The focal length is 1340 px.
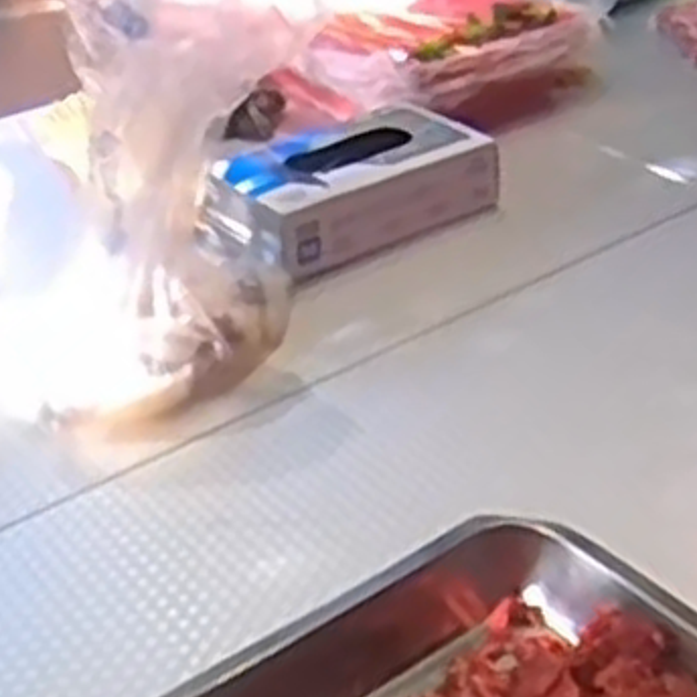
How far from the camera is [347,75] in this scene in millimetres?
1193

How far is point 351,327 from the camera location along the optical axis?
98.1cm

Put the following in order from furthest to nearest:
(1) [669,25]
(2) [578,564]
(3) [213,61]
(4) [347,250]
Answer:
(1) [669,25] > (4) [347,250] > (3) [213,61] > (2) [578,564]

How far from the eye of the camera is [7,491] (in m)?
0.838

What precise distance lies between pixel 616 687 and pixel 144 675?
0.235 m

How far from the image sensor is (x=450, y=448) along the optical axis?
0.850 meters

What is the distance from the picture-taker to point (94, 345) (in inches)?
36.53

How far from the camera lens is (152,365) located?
0.896 m

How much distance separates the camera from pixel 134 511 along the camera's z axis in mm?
819

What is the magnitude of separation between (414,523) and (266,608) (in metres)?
0.100

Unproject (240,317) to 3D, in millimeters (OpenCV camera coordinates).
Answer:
(-76, -23, 943)

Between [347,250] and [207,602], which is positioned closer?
[207,602]

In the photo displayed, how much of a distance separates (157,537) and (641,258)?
1.480 feet

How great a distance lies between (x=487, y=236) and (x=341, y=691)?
47.9 cm

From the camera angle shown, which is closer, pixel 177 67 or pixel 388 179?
pixel 177 67

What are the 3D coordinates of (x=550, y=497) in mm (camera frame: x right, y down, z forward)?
(118, 85, 801)

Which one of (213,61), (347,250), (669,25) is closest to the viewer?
(213,61)

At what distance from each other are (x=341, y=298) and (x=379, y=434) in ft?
0.586

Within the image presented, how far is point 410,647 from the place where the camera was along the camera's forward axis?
735 millimetres

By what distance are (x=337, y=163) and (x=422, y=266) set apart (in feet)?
0.358

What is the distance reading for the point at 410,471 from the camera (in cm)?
83.2

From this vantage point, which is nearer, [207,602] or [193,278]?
[207,602]

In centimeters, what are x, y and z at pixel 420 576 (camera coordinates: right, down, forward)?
(3.8, 11.9, 73.1)
